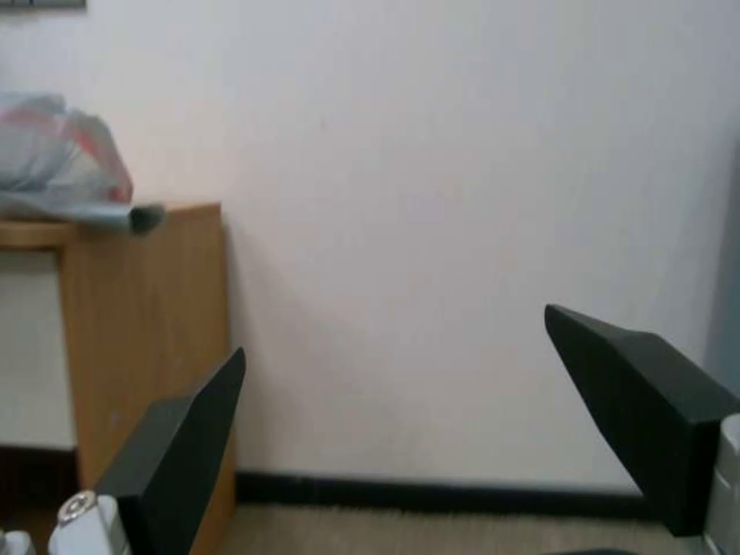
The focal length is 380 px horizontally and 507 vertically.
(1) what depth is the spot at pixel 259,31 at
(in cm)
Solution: 59.9 cm.
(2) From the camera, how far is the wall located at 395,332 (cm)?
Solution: Roughly 66.4 cm.
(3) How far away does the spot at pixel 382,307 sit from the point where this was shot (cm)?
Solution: Approximately 65.8 cm.
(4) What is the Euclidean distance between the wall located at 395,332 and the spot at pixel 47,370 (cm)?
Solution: Around 46.9 cm, point to point.
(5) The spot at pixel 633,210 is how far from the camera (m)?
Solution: Somewhere near 0.600 m.
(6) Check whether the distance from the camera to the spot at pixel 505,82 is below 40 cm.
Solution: No.
